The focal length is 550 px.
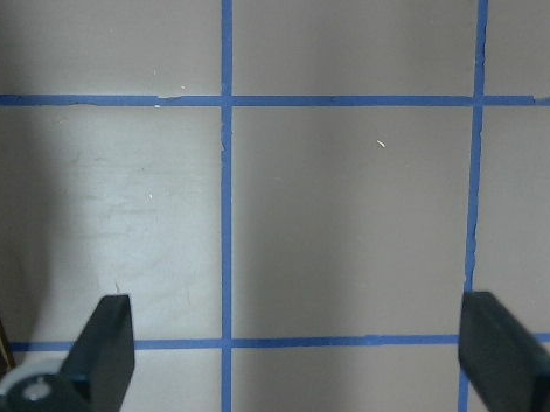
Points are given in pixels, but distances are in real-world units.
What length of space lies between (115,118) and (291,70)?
0.166m

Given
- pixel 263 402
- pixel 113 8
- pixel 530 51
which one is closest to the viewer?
pixel 113 8

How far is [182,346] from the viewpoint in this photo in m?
0.533

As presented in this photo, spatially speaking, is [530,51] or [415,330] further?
[415,330]

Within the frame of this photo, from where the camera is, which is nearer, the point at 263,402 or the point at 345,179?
the point at 345,179

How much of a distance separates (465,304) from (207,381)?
0.437 meters

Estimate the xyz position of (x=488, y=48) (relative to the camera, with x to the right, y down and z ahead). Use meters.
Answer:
(0.198, -0.146, 0.505)

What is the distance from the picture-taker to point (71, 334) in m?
0.523

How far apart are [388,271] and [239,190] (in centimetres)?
16.4

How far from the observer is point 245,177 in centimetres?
50.8

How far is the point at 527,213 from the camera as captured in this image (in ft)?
1.777

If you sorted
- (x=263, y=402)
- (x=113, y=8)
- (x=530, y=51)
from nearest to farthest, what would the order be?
(x=113, y=8) < (x=530, y=51) < (x=263, y=402)

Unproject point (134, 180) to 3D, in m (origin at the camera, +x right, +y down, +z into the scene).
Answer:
(-0.130, -0.024, 0.501)

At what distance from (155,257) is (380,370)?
0.812 feet

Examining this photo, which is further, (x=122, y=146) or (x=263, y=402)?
(x=263, y=402)

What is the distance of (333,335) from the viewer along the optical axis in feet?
1.783

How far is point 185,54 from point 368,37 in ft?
0.548

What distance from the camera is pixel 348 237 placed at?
0.527 m

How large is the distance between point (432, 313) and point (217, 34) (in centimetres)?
33.9

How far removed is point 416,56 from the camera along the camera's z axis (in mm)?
500

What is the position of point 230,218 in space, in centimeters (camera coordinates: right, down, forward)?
(-4.2, 1.2, 51.4)

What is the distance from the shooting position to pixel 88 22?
47.3 centimetres

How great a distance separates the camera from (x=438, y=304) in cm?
55.0
